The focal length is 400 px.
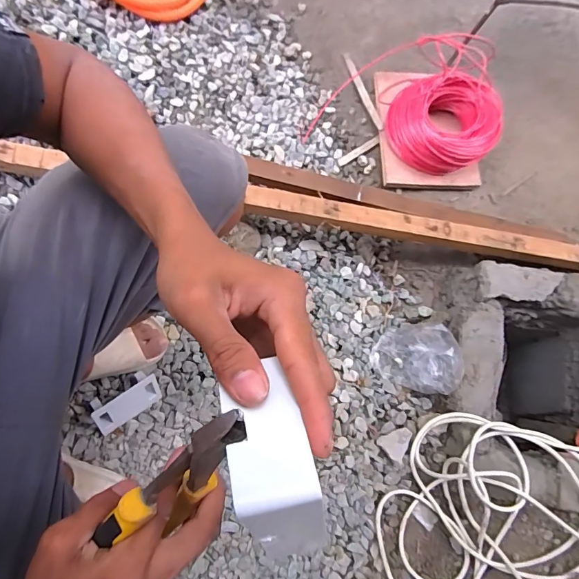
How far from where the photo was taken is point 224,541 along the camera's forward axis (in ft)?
2.103

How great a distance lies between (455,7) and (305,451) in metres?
1.405

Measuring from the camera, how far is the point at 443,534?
0.762m

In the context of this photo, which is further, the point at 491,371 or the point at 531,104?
the point at 531,104

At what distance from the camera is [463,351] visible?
2.830 feet

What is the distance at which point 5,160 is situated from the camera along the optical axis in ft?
2.202

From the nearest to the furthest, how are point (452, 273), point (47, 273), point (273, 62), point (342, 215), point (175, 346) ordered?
1. point (47, 273)
2. point (175, 346)
3. point (342, 215)
4. point (452, 273)
5. point (273, 62)

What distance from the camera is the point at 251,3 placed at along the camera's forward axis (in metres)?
1.196

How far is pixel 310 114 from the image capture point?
109.0cm

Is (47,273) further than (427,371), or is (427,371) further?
(427,371)

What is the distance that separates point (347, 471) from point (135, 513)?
64.0 centimetres

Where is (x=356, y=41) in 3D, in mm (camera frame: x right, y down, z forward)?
(156, -622, 1204)

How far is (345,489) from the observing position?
0.741 metres

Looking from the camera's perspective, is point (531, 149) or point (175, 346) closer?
point (175, 346)

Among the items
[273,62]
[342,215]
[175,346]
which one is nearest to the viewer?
[175,346]

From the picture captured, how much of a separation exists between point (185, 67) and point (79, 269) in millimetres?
843

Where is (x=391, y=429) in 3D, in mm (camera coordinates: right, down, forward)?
(204, 297, 821)

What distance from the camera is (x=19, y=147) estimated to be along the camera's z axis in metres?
0.679

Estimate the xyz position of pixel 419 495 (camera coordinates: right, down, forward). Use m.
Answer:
(0.249, 0.411, 0.765)

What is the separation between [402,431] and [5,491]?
2.289 feet

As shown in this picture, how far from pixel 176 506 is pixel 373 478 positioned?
605 mm

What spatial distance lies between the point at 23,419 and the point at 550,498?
2.924ft

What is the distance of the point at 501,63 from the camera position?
1.189m
